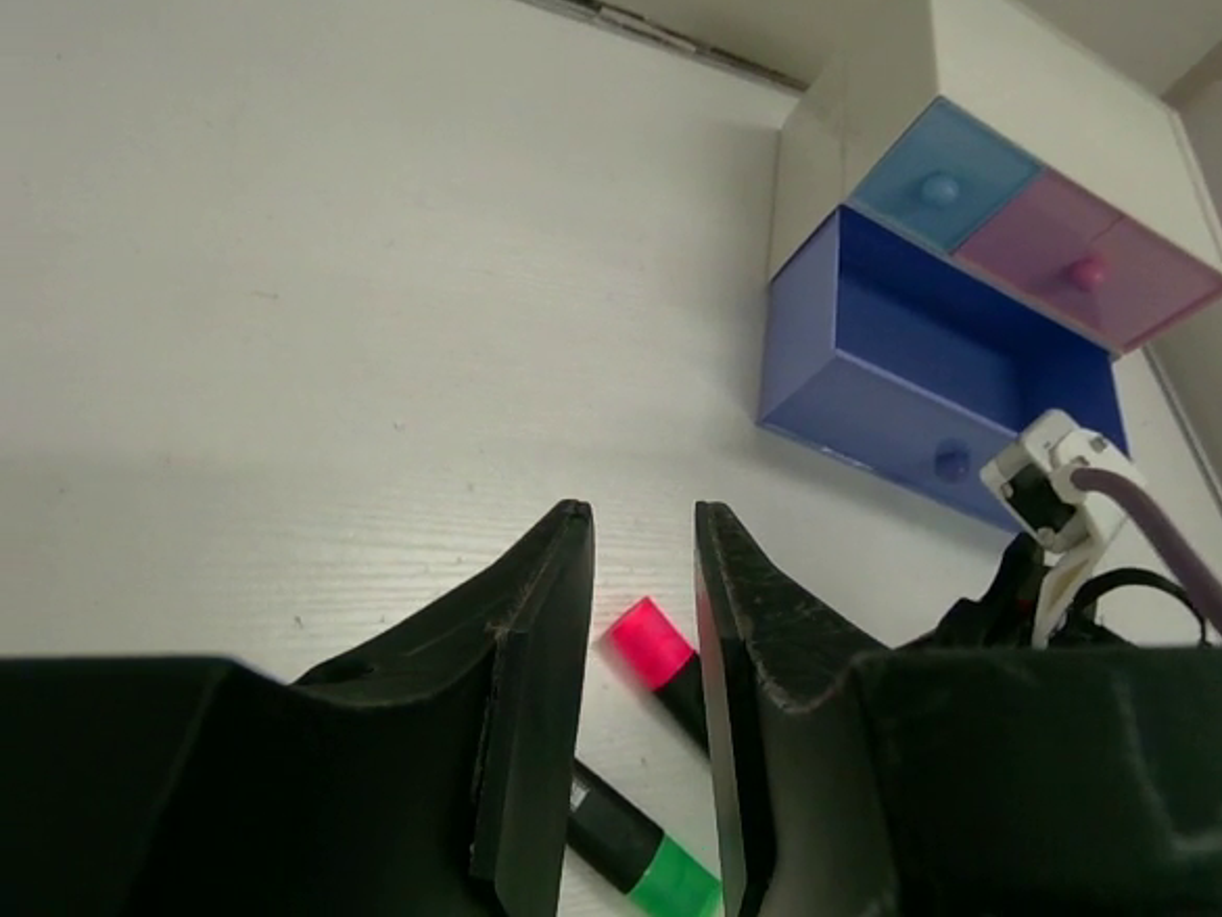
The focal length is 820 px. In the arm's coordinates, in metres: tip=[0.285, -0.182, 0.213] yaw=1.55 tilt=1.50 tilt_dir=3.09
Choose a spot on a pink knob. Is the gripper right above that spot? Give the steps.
Pink knob: at (1089, 270)
Going straight down, the gripper lands at: (406, 751)
Gap right in the image ≈ 0.314 m
Gap up in the image ≈ 0.274 m
Image right, in the arm's axes = (cos(yaw), sin(yaw)) = (cos(1.55), sin(1.55)) = (0.021, 1.000)
Image up, in the arm's axes = (-sin(yaw), cos(yaw)) = (-1.000, 0.021)
Move = gap right × image right + gap up × image up = 0.314 × (0.021, 1.000) + 0.274 × (-1.000, 0.021) = (-0.267, 0.320) m
Goal = tip + move = (0.285, -0.182) + (-0.267, 0.320) = (0.018, 0.138) m
Distance to move = √((-0.267)² + 0.320²) = 0.417 m
Lined up (within 0.02 m)? 0.417 ≥ 0.02, so no
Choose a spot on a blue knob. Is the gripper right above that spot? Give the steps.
Blue knob: at (941, 191)
Going straight down, the gripper lands at: (406, 751)
Gap right in the image ≈ 0.206 m
Gap up in the image ≈ 0.285 m
Image right, in the arm's axes = (cos(yaw), sin(yaw)) = (cos(1.55), sin(1.55)) = (0.021, 1.000)
Image up, in the arm's axes = (-sin(yaw), cos(yaw)) = (-1.000, 0.021)
Move = gap right × image right + gap up × image up = 0.206 × (0.021, 1.000) + 0.285 × (-1.000, 0.021) = (-0.281, 0.212) m
Goal = tip + move = (0.285, -0.182) + (-0.281, 0.212) = (0.004, 0.030) m
Distance to move = √((-0.281)² + 0.212²) = 0.352 m
Lined up (within 0.02 m)? 0.352 ≥ 0.02, so no
